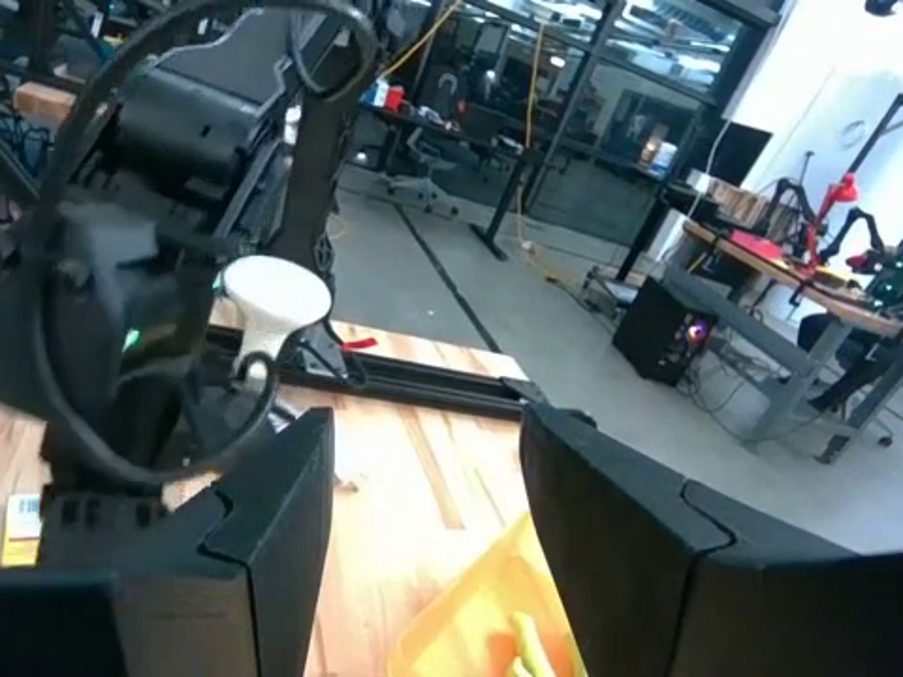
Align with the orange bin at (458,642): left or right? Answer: Right for the orange bin at (458,642).
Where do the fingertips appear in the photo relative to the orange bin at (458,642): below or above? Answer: In the photo, the fingertips are above the orange bin at (458,642).
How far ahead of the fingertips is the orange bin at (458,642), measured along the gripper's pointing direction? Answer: Approximately 0.260 metres.
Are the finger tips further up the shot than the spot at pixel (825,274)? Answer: No.
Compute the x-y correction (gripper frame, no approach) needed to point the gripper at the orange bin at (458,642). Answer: Go 0.048 metres right and 0.330 metres down.
